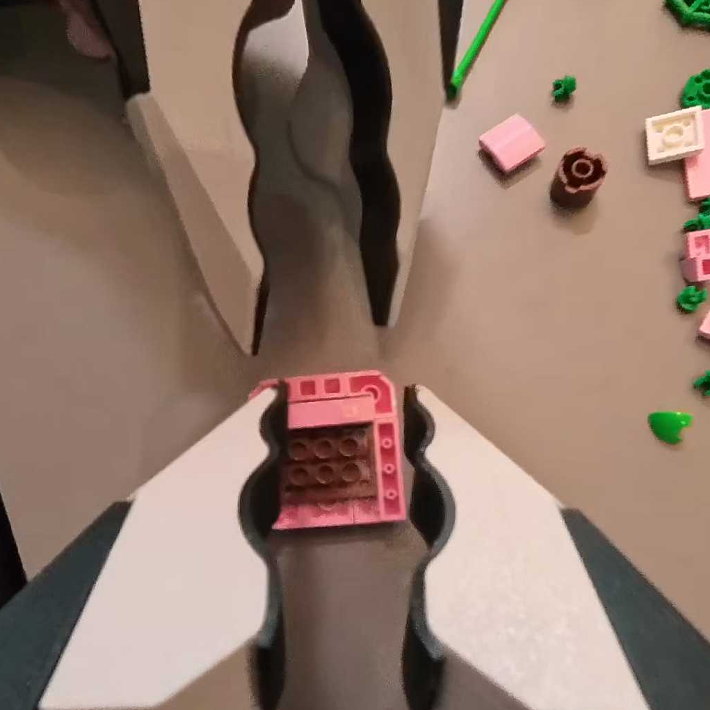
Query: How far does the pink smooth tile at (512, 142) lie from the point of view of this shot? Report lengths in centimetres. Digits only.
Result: 21.1
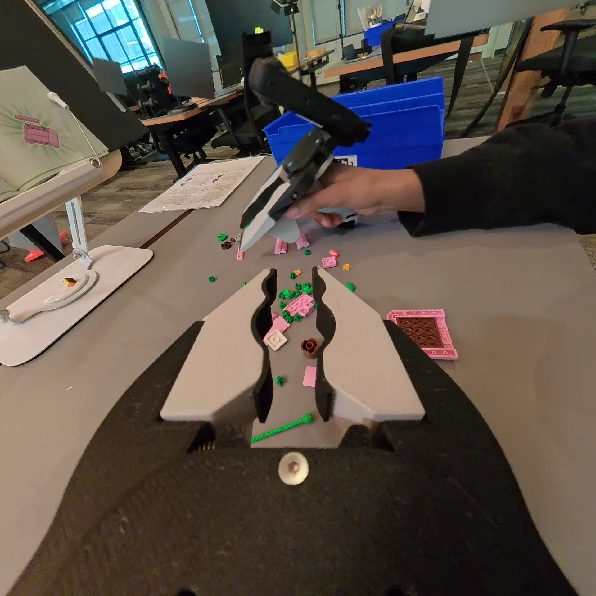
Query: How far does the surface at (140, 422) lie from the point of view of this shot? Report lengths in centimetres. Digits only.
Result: 6.2
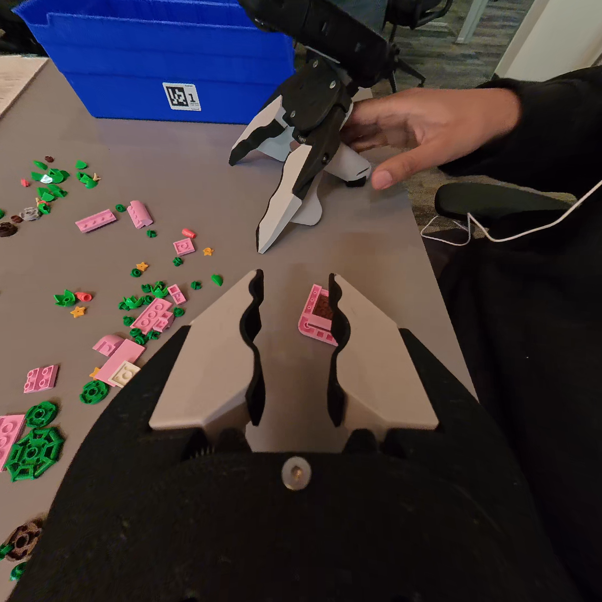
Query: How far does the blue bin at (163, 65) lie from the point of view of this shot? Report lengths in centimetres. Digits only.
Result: 30.2
